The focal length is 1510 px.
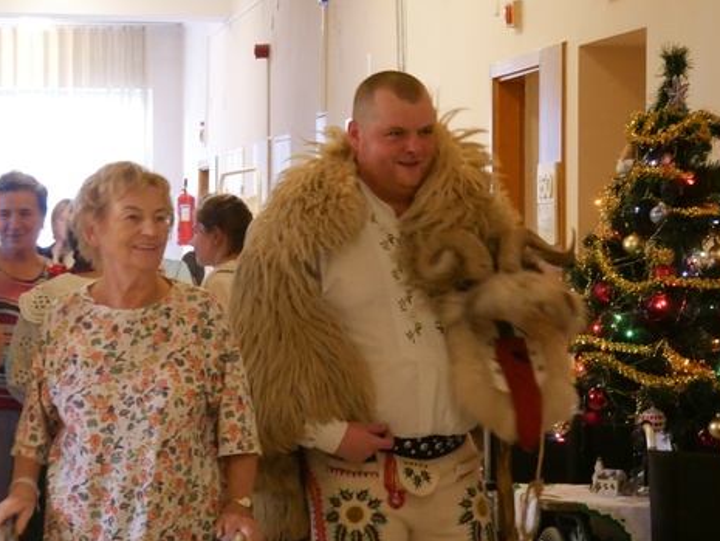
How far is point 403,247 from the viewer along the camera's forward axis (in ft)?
10.6

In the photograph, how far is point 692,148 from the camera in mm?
4560

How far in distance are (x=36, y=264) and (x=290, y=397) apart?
4.33ft

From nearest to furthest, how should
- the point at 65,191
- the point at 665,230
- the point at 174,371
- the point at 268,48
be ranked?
the point at 174,371 → the point at 665,230 → the point at 268,48 → the point at 65,191

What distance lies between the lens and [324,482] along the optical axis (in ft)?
10.6

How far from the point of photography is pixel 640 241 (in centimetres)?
459

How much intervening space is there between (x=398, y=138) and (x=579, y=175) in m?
3.61

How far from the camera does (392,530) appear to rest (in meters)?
3.15

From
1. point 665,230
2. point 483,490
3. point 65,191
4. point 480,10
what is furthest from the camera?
point 65,191

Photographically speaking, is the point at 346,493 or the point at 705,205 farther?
the point at 705,205

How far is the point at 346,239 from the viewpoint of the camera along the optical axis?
3.20 metres

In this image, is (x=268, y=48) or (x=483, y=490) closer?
(x=483, y=490)

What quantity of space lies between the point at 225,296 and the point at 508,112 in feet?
11.3

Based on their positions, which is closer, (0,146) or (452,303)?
(452,303)

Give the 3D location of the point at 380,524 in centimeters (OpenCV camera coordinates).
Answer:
(4, 53, 314)

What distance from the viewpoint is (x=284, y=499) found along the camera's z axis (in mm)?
3257

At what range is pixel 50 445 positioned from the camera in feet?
9.41

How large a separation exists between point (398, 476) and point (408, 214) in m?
0.56

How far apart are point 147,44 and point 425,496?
15.4 m

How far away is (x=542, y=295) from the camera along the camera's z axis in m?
3.15

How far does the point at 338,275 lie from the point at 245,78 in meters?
11.1

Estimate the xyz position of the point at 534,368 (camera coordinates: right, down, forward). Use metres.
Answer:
(0.38, 0.21, 3.25)

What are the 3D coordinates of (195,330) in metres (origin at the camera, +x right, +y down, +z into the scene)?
(-0.31, 0.11, 2.82)
